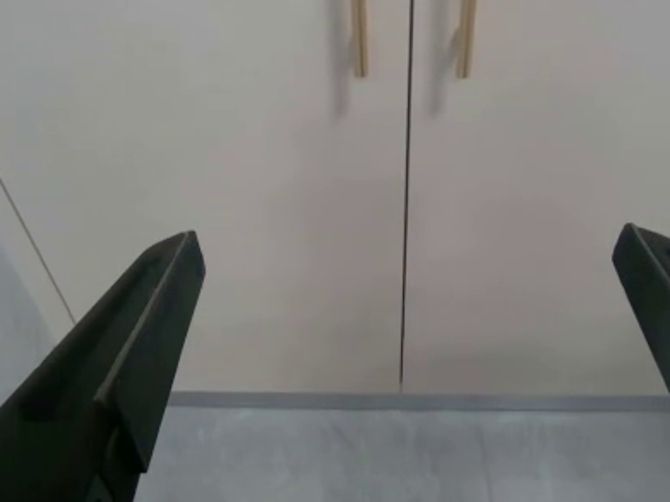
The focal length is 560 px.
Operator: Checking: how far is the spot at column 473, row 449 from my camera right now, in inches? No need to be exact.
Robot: 32 in
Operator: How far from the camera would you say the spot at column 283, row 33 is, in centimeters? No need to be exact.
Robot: 45 cm
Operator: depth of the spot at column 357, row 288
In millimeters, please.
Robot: 632 mm
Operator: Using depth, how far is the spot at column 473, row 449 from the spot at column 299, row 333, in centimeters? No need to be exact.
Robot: 35 cm
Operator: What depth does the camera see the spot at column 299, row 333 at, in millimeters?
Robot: 687 mm
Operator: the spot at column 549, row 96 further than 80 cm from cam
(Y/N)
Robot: N
